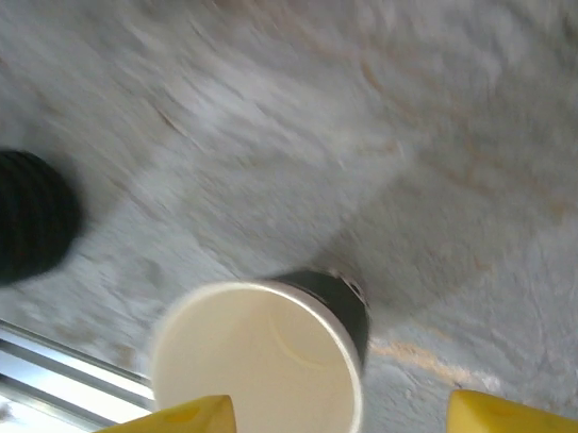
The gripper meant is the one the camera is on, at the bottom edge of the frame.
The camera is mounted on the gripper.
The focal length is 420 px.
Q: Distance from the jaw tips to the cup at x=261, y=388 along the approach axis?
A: About 98 mm along the axis.
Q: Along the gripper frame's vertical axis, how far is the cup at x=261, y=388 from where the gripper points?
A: Go 84 mm down.
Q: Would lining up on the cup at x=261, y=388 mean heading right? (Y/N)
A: N
